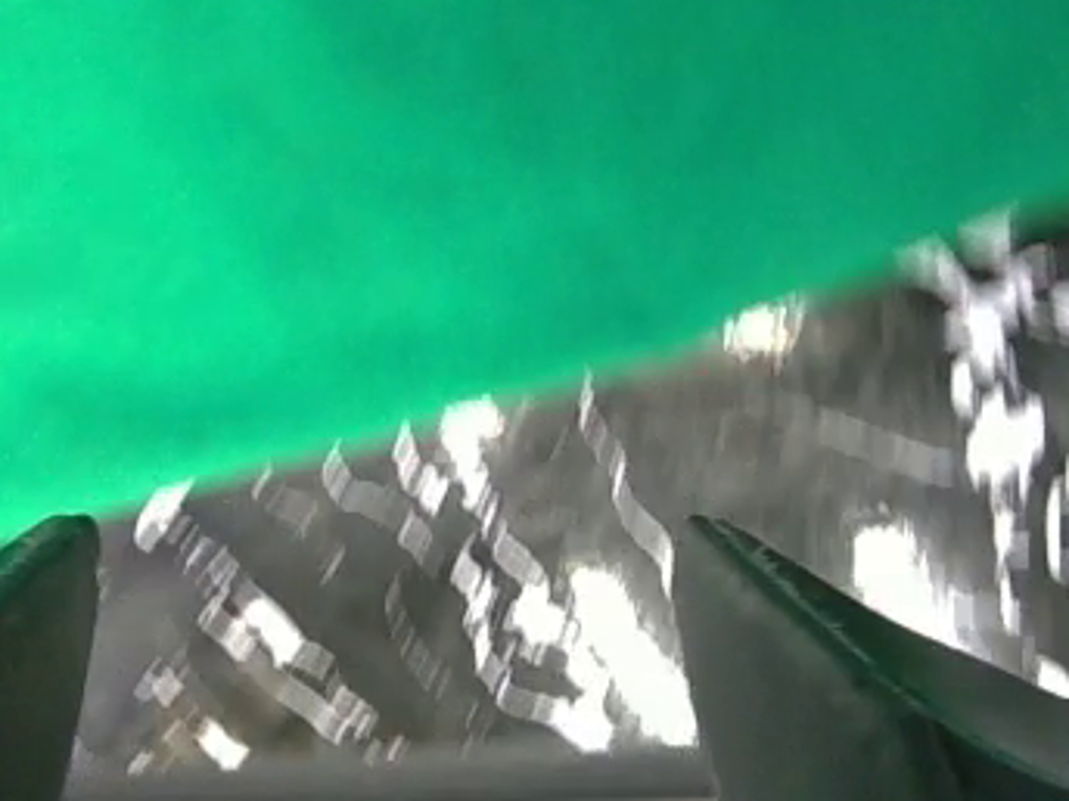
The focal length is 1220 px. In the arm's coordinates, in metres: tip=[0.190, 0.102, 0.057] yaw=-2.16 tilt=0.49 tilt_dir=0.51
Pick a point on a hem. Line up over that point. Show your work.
Hem: at (464, 364)
Going straight down, the gripper lands at: (518, 346)
Error right in the image ≈ -0.008 m
Error up in the image ≈ -0.006 m
Image right, in the arm's axes = (cos(yaw), sin(yaw)) = (cos(-2.16), sin(-2.16)) = (-0.556, -0.831)
Image up, in the arm's axes = (-sin(yaw), cos(yaw)) = (0.831, -0.556)
Move = error right * image right + error up * image up = -0.008 * (-0.556, -0.831) + (-0.006) * (0.831, -0.556) = (-0.001, 0.010) m
Target = tip + move = (0.190, 0.102) + (-0.001, 0.010) = (0.189, 0.112) m
Length of the move = sqrt((-0.001)^2 + 0.010^2) = 0.010 m
Already lined up (within 0.02 m)? 0.010 < 0.02, so yes
